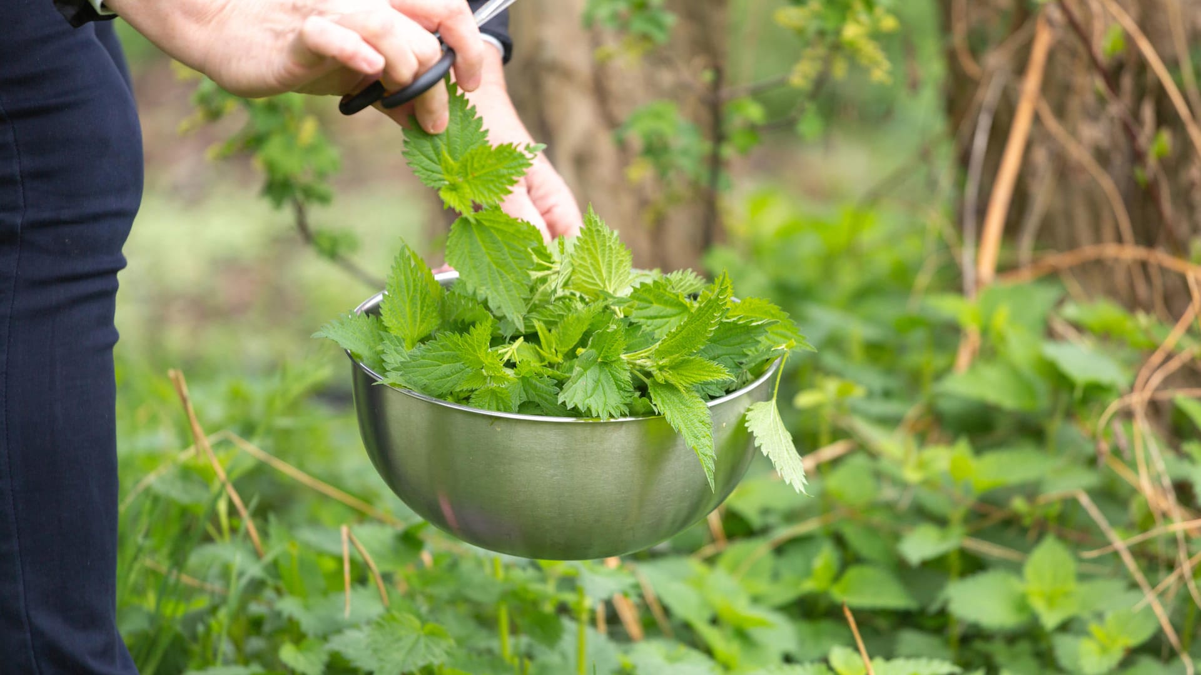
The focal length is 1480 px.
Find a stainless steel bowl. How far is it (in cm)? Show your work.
Pixel: (545, 471)
Edge pixels: (369, 453), (733, 489)
Span in the image = √((733 − 369)² + (489 − 453)²) = 366 px
Actual span ≈ 21.0 cm
Depth = focal length × actual span ÷ span in the image = 1480 × 21.0 ÷ 366 = 84.9 cm
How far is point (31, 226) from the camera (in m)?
0.876
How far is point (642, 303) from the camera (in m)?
0.886
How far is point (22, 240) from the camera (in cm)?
87.5
